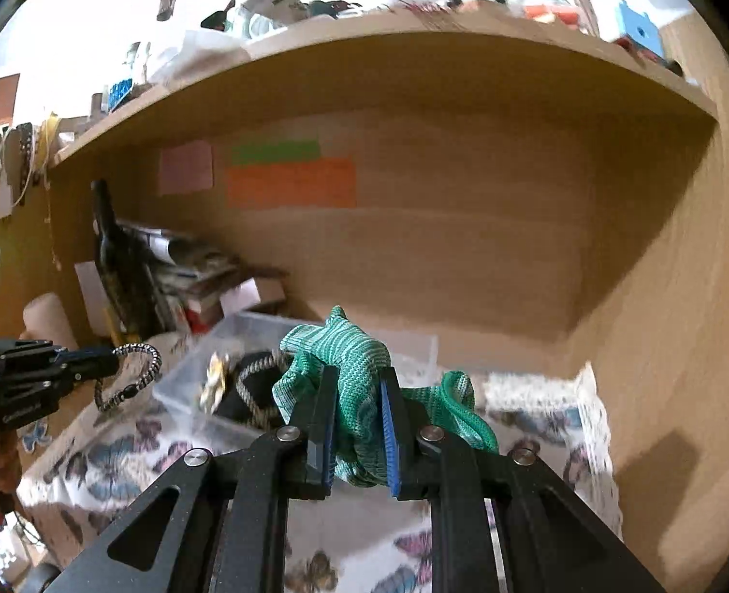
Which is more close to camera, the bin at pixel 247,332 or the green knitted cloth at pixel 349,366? the green knitted cloth
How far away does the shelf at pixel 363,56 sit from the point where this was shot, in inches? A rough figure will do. 6 in
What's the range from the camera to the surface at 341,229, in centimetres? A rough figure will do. 39 cm
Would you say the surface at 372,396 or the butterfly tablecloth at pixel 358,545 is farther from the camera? the butterfly tablecloth at pixel 358,545
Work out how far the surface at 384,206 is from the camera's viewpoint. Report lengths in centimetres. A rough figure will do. 36 cm
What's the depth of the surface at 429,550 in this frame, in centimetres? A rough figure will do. 17 cm
